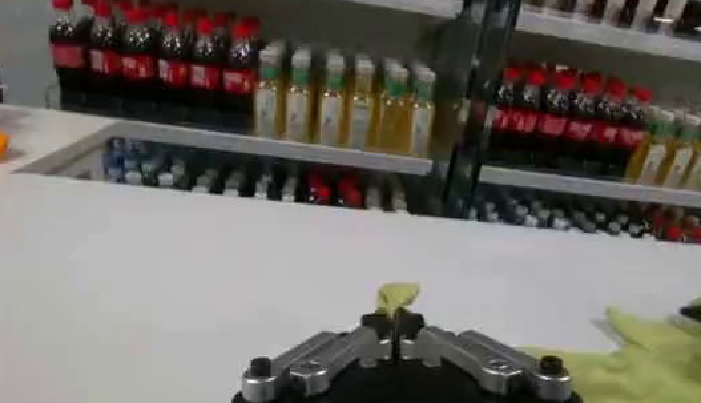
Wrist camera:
- depth to the point at (434, 193): 104.1 cm
- depth at the point at (413, 25): 123.6 cm
- distance between the point at (257, 28) and the point at (527, 144): 71.3 cm
- viewer distance to the point at (157, 67): 97.2 cm
- depth reading for the point at (696, 43): 100.7 cm
